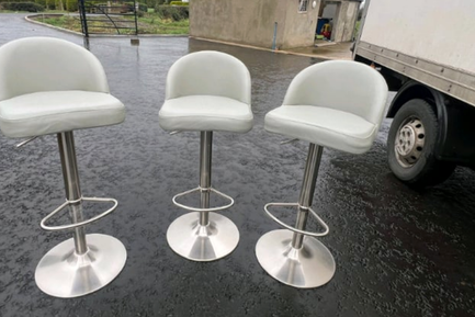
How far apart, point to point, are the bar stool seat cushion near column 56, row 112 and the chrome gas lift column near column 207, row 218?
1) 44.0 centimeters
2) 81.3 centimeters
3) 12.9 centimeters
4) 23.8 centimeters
2) 81.3 centimeters
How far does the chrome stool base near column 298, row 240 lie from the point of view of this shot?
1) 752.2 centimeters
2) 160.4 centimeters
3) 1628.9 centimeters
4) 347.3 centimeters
2) 160.4 centimeters
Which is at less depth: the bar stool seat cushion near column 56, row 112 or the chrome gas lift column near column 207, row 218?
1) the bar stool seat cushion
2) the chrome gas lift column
1) the bar stool seat cushion
